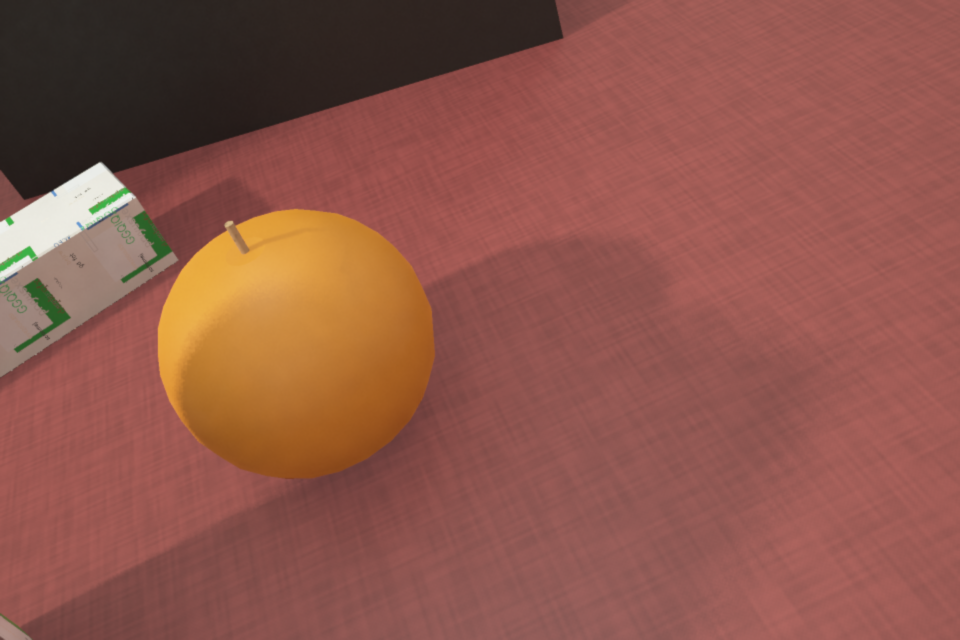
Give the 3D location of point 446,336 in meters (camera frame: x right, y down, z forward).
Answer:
(-0.012, 0.006, 0.316)

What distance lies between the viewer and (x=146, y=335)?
0.36m

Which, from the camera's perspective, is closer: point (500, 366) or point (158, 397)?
point (500, 366)

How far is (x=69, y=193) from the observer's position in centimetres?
38.7

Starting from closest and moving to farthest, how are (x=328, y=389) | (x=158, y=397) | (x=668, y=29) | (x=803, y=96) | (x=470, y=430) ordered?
(x=328, y=389) < (x=470, y=430) < (x=158, y=397) < (x=803, y=96) < (x=668, y=29)

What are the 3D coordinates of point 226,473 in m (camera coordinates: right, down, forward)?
(-0.085, 0.052, 0.298)

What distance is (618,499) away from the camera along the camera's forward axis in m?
0.25

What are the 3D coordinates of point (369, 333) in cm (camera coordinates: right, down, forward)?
(-3.0, 0.4, 24.2)

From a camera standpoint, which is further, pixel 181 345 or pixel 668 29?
pixel 668 29

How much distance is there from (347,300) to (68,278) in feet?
0.61

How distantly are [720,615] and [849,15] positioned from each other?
0.940 feet

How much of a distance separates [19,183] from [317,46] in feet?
0.59

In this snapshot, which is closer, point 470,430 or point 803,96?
point 470,430

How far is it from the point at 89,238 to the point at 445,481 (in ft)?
0.65

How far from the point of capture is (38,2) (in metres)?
0.41

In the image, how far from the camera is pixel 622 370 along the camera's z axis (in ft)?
0.93

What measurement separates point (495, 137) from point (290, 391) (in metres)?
0.20

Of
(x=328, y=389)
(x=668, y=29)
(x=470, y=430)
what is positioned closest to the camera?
(x=328, y=389)

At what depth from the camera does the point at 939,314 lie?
0.27m

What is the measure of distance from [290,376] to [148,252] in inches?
7.19

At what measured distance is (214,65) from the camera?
43.5 centimetres

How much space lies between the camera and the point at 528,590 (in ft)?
0.78

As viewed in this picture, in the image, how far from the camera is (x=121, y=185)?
37.9cm
